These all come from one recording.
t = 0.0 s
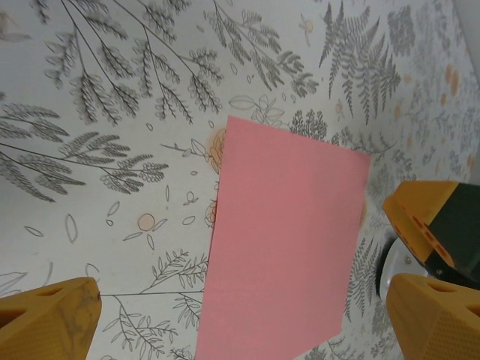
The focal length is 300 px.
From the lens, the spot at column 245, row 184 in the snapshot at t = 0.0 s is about 7.7 inches away.
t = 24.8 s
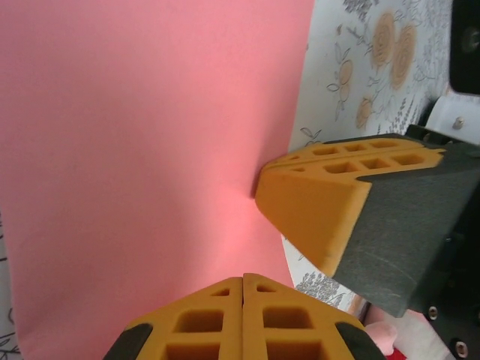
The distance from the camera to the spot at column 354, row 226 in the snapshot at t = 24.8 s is 3.7 inches.
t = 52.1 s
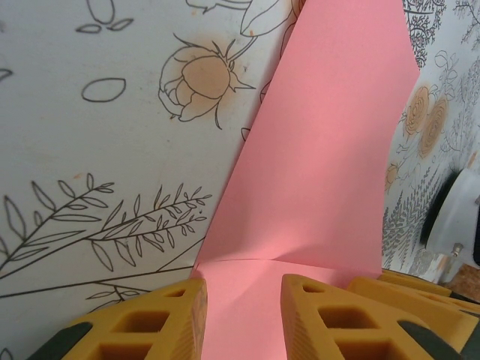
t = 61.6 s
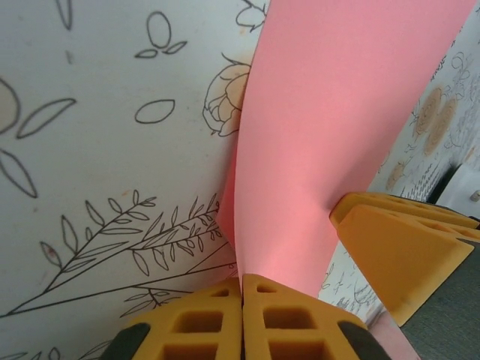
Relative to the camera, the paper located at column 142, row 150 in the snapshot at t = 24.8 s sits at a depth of 3.0 inches.
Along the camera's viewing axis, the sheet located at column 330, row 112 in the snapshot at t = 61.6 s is 3.7 inches out.
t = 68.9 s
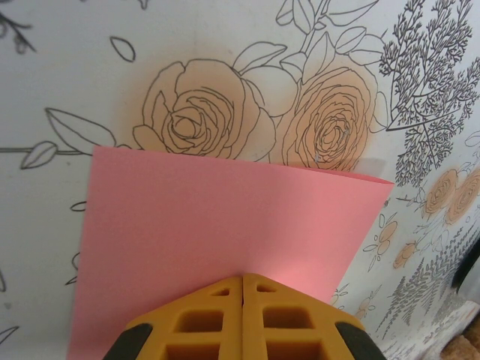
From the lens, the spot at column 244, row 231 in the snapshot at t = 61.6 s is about 3.6 inches away.
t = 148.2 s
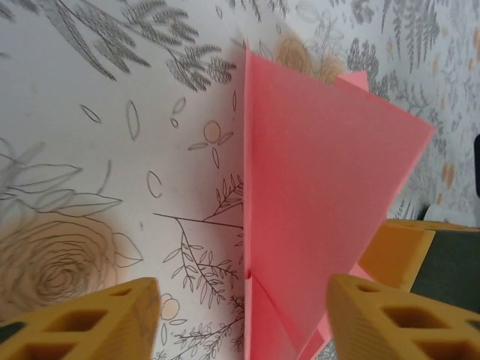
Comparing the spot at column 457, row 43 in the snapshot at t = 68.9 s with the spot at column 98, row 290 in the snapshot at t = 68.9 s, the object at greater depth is the spot at column 457, row 43 in the snapshot at t = 68.9 s.
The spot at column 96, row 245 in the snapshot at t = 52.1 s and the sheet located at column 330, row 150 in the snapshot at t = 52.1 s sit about 3.5 inches from each other.
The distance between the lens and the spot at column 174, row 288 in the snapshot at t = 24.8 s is 4.0 inches.
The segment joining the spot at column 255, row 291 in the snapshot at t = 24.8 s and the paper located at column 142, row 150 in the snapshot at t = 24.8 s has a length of 1.9 inches.
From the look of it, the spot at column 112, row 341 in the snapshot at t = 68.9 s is 3.0 inches from the camera.
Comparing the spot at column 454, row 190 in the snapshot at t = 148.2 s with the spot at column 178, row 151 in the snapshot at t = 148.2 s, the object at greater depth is the spot at column 454, row 190 in the snapshot at t = 148.2 s.
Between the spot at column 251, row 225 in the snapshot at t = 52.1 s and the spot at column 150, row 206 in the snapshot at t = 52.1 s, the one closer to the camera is the spot at column 150, row 206 in the snapshot at t = 52.1 s.
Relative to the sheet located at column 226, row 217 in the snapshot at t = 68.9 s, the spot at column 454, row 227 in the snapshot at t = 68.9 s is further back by 4.7 inches.
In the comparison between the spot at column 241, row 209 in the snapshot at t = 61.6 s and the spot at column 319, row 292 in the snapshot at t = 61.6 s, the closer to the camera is the spot at column 241, row 209 in the snapshot at t = 61.6 s.
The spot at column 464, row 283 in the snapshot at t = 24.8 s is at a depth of 4.0 inches.
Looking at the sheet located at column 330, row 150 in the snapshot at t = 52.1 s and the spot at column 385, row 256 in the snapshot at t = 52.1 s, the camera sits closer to the sheet located at column 330, row 150 in the snapshot at t = 52.1 s.
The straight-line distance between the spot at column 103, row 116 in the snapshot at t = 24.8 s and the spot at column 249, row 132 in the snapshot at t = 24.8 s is 2.0 inches.
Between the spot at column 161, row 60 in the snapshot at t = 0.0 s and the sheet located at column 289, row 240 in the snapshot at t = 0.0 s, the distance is 6.3 inches.
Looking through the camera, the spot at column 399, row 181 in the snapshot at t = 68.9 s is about 4.8 inches away.
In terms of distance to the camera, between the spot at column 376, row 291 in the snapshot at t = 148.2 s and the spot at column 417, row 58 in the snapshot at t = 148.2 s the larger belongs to the spot at column 417, row 58 in the snapshot at t = 148.2 s.
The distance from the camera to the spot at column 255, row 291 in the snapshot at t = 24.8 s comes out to 3.1 inches.
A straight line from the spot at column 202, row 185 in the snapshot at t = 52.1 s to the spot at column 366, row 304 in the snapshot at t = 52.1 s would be 2.0 inches long.
